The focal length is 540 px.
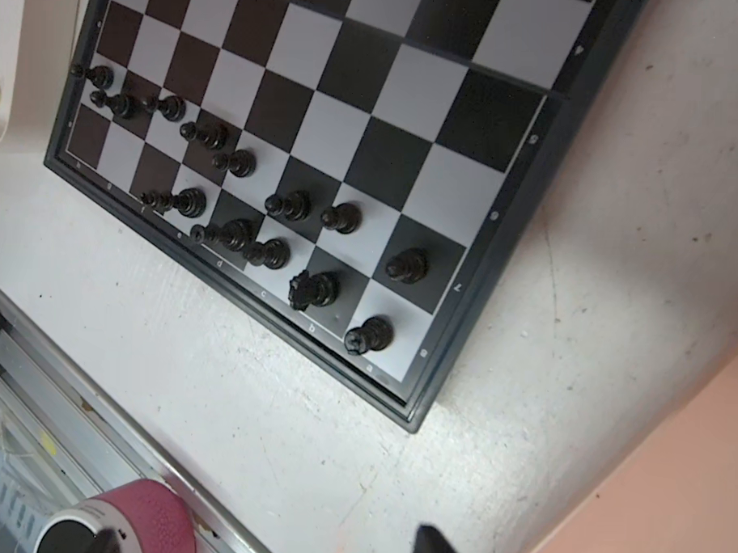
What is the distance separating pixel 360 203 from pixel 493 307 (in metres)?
0.064

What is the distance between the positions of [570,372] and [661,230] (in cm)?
5.6

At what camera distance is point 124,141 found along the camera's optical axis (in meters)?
0.265

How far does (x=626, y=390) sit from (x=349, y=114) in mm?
138

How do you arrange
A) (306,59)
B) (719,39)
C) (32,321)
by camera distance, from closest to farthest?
(719,39), (306,59), (32,321)

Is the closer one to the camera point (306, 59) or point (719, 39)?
point (719, 39)

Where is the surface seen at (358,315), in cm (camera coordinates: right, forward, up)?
(-0.7, 22.5, -1.4)

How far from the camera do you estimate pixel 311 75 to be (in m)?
0.226

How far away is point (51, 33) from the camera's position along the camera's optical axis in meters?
0.281

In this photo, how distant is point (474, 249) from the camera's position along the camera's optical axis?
0.683 ft

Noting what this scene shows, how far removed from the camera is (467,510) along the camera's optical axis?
23.6 centimetres

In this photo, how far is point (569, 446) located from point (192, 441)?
180 mm

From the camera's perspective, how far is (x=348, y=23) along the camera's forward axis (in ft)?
0.719

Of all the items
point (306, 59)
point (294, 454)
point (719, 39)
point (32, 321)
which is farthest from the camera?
point (32, 321)

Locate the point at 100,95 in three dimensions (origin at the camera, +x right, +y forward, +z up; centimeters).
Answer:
(-13.3, 24.5, 8.4)

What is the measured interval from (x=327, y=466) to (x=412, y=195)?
12.5 cm

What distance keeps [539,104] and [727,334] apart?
0.092 m

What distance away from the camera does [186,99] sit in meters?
0.250

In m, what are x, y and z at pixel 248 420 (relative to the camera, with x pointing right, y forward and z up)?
(-0.063, 0.271, -0.068)

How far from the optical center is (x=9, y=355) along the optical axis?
337 millimetres

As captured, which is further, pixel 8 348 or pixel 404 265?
pixel 8 348

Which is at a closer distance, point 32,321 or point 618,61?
point 618,61

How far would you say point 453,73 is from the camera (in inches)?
8.13
